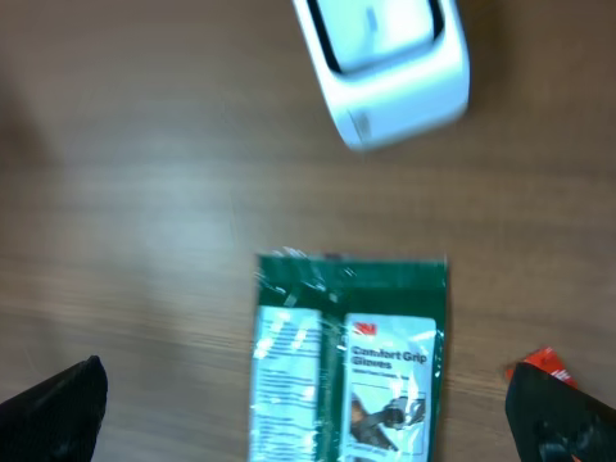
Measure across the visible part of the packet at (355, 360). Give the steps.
Physical span ≈ 13.7 cm
Opposite edges: (253, 357), (441, 364)
Apparent span = √((441 − 253)² + (364 − 357)²) = 188 px
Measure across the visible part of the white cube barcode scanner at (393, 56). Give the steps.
Physical span ≈ 8.8 cm
Opposite edges: (318, 78), (462, 37)
Apparent span = √((462 − 318)² + (78 − 37)²) = 150 px
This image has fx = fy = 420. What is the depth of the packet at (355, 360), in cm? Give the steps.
Depth = focal length × physical span ÷ apparent span = 420 × 13.7 ÷ 188 = 30.6 cm
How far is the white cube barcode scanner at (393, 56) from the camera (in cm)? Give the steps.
Depth = focal length × physical span ÷ apparent span = 420 × 8.8 ÷ 150 = 24.6 cm
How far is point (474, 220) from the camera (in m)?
0.29
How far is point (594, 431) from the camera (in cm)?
6.7
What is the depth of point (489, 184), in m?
0.29
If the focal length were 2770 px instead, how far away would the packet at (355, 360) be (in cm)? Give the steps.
Depth = focal length × physical span ÷ apparent span = 2770 × 13.7 ÷ 188 = 201.9 cm
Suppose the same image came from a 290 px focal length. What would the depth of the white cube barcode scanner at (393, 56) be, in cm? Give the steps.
Depth = focal length × physical span ÷ apparent span = 290 × 8.8 ÷ 150 = 17.0 cm
